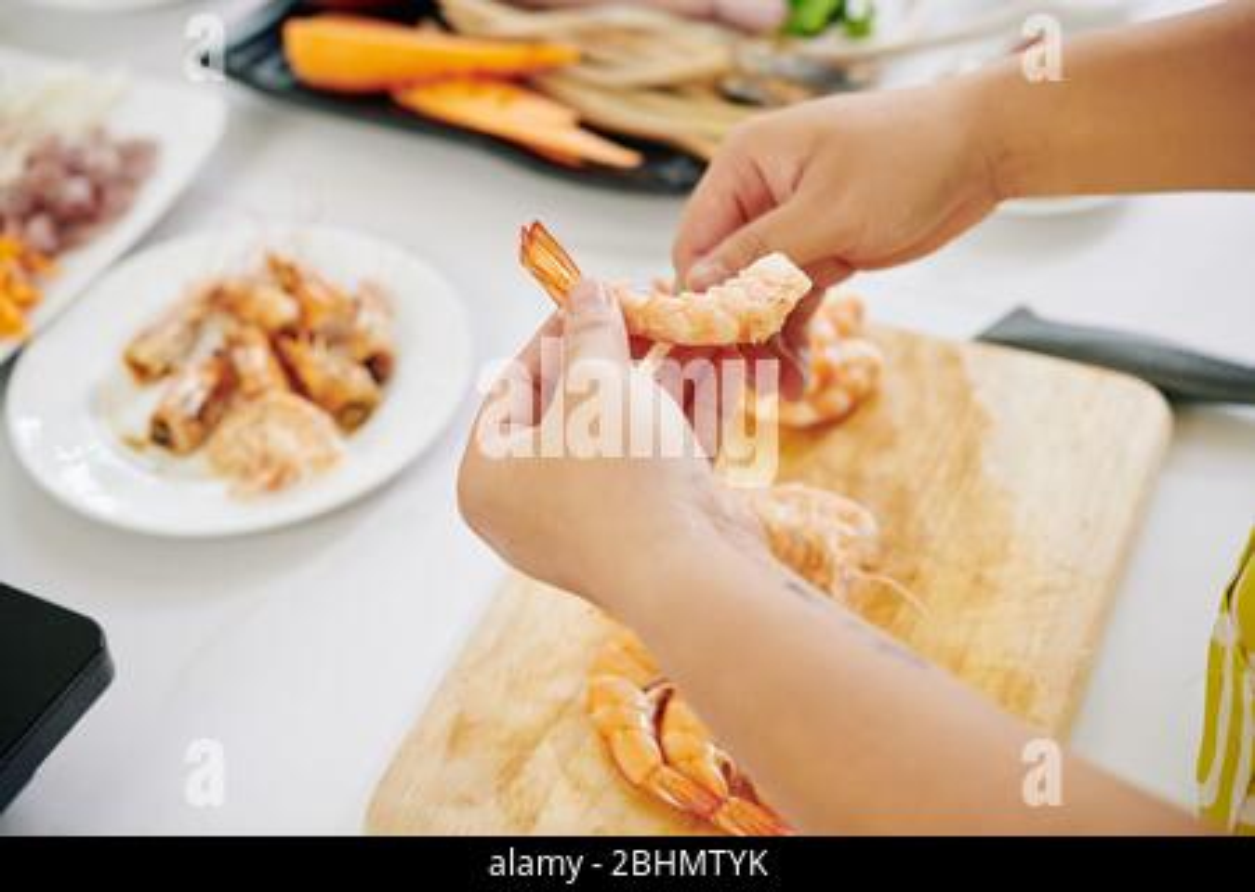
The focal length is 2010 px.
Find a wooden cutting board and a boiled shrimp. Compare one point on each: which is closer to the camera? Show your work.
Wooden cutting board: at (955, 536), depth ≈ 91.5 cm
Boiled shrimp: at (681, 310), depth ≈ 77.0 cm
Depths: 77.0 < 91.5
Answer: boiled shrimp
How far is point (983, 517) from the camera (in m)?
0.92
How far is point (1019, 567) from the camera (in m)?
0.90
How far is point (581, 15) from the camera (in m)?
1.16
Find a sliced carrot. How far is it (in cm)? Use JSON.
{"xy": [402, 54], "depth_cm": 115.1}
